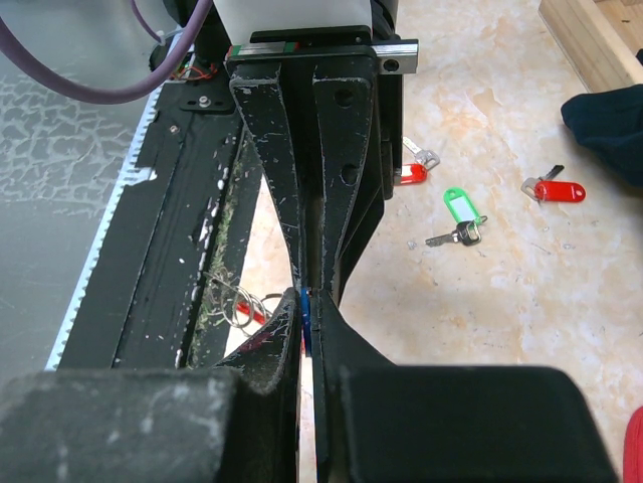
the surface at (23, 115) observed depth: 50 cm
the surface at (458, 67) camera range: 47 cm
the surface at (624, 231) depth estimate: 37 cm
